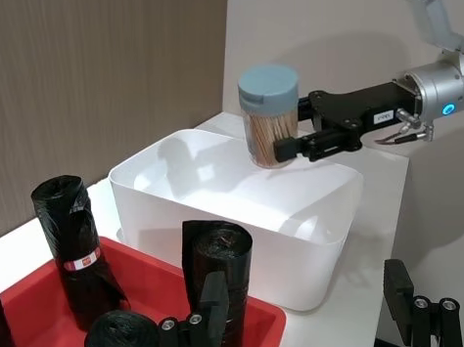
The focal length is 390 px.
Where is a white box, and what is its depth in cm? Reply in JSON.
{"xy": [197, 174], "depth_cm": 63.7}
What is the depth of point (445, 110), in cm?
38.6
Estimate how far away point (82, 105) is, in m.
0.59
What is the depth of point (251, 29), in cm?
91.4
